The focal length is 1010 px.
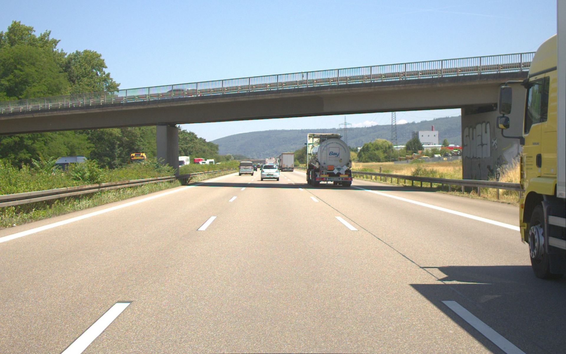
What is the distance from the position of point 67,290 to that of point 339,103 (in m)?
53.9

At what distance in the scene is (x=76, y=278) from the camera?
13463mm

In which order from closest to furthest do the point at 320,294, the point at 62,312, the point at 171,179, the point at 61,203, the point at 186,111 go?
the point at 62,312 → the point at 320,294 → the point at 61,203 → the point at 171,179 → the point at 186,111

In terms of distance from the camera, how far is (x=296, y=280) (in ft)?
43.5

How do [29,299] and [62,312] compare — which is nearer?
[62,312]

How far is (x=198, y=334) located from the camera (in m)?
9.04

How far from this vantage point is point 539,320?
9.96 meters

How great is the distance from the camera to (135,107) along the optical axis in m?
75.7

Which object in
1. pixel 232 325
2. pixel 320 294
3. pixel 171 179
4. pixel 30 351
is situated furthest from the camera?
pixel 171 179

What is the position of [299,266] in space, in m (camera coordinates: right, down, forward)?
(0.27, 1.38, 15.10)

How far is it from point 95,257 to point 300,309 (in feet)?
21.3

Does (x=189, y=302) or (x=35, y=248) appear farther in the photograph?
(x=35, y=248)

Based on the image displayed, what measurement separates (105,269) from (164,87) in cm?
6032

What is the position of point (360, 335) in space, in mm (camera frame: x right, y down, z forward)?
(716, 1451, 9100)

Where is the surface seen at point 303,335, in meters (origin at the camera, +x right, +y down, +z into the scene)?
(0.20, 1.43, 9.02)

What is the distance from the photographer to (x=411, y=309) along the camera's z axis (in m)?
10.7

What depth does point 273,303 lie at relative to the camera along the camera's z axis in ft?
36.5

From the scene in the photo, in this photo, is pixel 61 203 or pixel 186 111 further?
pixel 186 111

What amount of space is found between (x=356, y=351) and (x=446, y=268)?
22.2 ft

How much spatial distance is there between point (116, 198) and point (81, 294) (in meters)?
26.4

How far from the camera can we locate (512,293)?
12.0 meters

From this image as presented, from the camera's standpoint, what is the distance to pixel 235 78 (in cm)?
6920

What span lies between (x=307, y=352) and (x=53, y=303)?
153 inches
